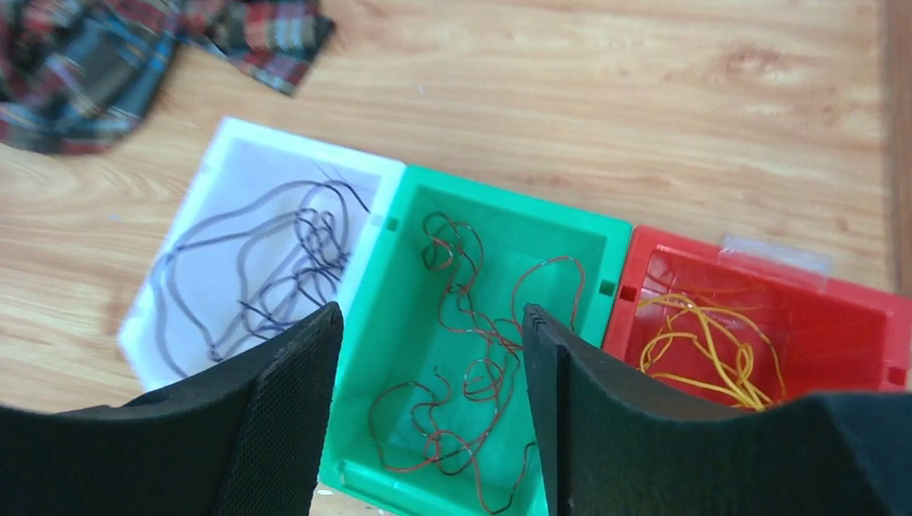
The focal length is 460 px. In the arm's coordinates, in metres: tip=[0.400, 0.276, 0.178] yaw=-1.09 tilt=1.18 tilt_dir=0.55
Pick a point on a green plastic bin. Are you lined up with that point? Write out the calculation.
Green plastic bin: at (397, 344)
Spot straight below the gripper: (482, 358)
Gap right in the picture ≈ -0.053 m
Gap up in the picture ≈ 0.009 m
Picture right, in the arm's axes = (cos(yaw), sin(yaw)) = (cos(-1.09), sin(-1.09)) = (0.462, -0.887)
Picture up, in the arm's axes = (-sin(yaw), cos(yaw)) = (0.887, 0.462)
Move = gap right · picture right + gap up · picture up = -0.053 · (0.462, -0.887) + 0.009 · (0.887, 0.462) = (-0.017, 0.051) m
New position = tip + move = (0.400, 0.276) + (-0.017, 0.051) = (0.383, 0.327) m
Distance to move = √((-0.017)² + 0.051²) = 0.054 m
Lined up (within 0.02 m)? 0.054 ≥ 0.02, so no
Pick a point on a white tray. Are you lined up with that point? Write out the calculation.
White tray: at (257, 158)
Spot straight below the gripper: (482, 358)
Gap right in the picture ≈ -0.130 m
Gap up in the picture ≈ 0.115 m
Picture right, in the arm's axes = (cos(yaw), sin(yaw)) = (cos(-1.09), sin(-1.09)) = (0.462, -0.887)
Picture up, in the arm's axes = (-sin(yaw), cos(yaw)) = (0.887, 0.462)
Move = gap right · picture right + gap up · picture up = -0.130 · (0.462, -0.887) + 0.115 · (0.887, 0.462) = (0.042, 0.168) m
New position = tip + move = (0.400, 0.276) + (0.042, 0.168) = (0.442, 0.444) m
Distance to move = √(0.042² + 0.168²) = 0.173 m
Lined up (within 0.02 m)? 0.173 ≥ 0.02, so no
